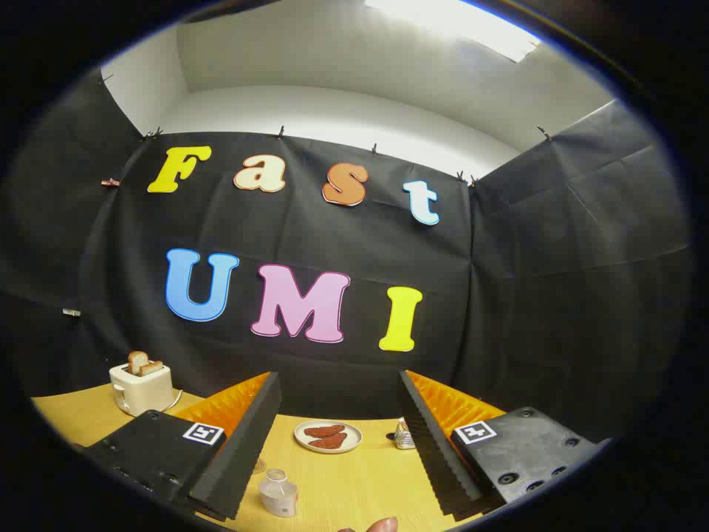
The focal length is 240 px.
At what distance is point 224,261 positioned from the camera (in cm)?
80.7

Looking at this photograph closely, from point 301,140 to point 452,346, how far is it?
129.5cm

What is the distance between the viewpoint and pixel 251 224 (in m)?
0.867

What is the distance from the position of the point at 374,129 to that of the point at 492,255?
145.0cm

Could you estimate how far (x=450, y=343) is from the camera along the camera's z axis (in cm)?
90.8

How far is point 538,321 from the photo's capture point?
25.36 inches

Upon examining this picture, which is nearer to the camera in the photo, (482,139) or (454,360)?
(454,360)

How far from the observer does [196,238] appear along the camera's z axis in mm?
804

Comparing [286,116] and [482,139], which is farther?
[482,139]

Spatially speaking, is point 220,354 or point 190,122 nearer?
point 220,354

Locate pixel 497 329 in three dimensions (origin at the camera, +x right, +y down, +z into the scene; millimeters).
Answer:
(567, 277, 805)

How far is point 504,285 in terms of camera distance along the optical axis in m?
0.843

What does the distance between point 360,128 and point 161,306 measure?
6.072 ft

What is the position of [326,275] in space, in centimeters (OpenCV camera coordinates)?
(-10.3, 4.1, 87.4)

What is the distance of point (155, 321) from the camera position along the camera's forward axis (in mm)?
687

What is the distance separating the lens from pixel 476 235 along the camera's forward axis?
105.4 centimetres

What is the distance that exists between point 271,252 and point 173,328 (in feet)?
1.721
